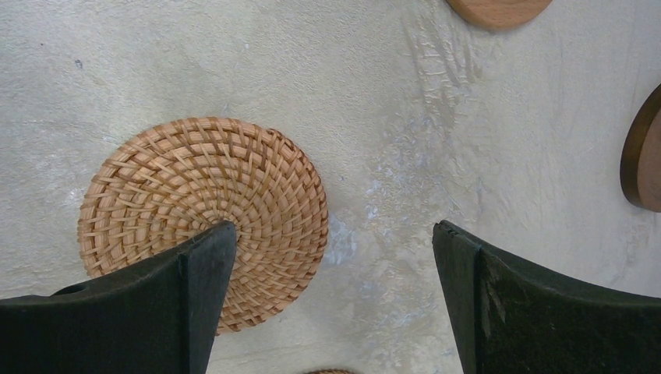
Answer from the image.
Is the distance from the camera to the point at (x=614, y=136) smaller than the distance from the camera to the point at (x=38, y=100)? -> No
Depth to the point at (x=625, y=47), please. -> 8.5 in
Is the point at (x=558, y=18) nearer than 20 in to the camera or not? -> Yes
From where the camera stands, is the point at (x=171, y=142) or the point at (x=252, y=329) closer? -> The point at (x=171, y=142)
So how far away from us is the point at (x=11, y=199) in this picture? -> 5.0 in
